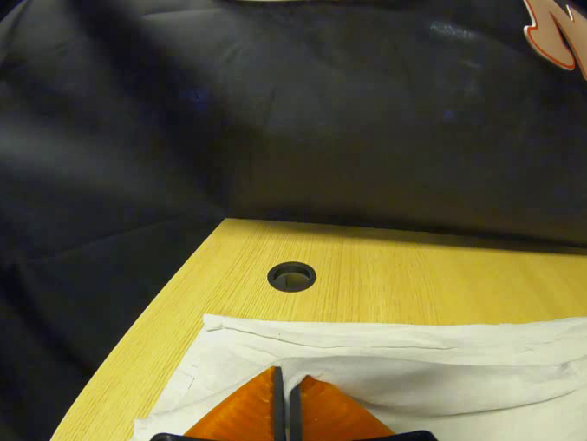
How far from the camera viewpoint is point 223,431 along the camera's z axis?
71 mm

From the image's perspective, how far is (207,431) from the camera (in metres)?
0.070

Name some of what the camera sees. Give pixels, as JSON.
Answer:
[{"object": "white trousers", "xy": [481, 382]}]

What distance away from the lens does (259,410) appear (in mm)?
88

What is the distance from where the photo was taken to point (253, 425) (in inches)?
3.00

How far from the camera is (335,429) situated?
0.244 ft
